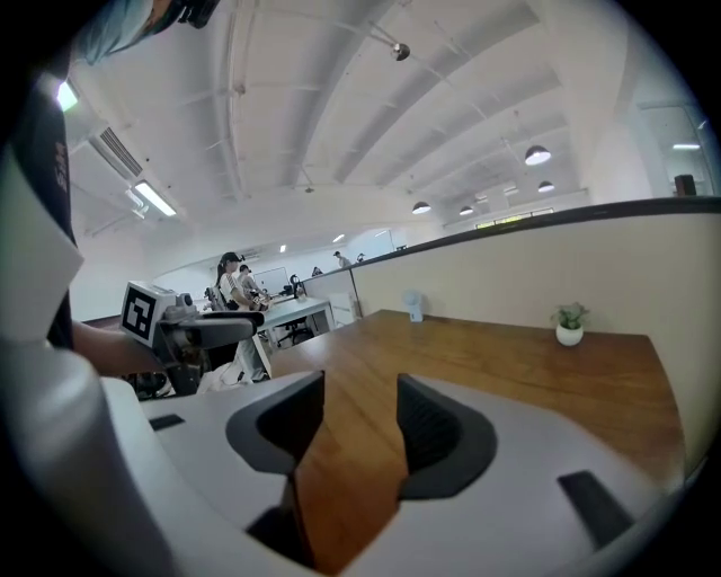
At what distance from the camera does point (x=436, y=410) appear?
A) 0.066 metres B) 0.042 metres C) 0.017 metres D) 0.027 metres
A
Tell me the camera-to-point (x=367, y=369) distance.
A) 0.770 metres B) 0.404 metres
B
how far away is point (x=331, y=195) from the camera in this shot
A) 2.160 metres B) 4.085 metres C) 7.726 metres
B
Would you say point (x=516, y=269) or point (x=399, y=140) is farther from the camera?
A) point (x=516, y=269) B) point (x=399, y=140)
B
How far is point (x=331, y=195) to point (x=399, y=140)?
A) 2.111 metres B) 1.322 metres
A
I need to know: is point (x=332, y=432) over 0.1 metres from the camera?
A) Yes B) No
A
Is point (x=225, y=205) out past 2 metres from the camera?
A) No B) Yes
B
